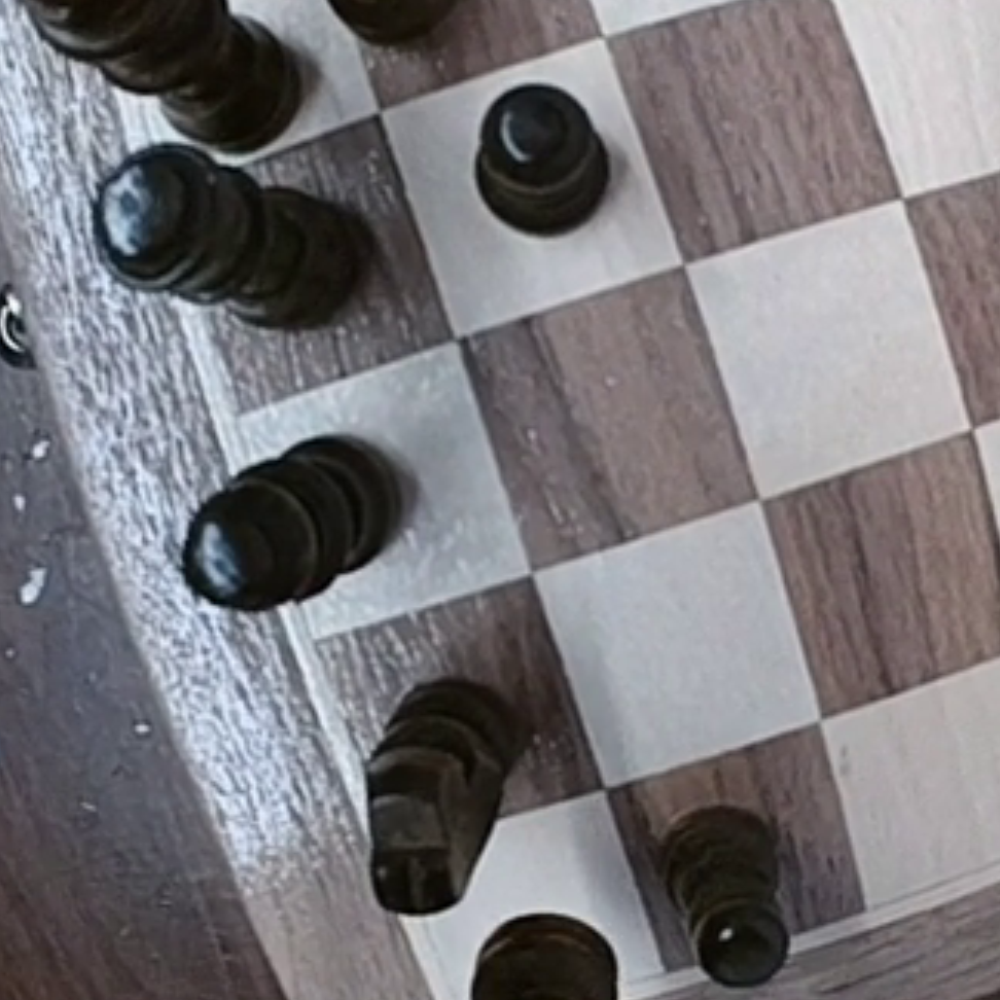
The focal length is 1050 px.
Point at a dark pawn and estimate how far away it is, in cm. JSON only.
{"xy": [310, 516], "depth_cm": 10.1}
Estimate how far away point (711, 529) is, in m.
0.129
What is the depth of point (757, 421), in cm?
12.7
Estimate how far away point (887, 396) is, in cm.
12.6
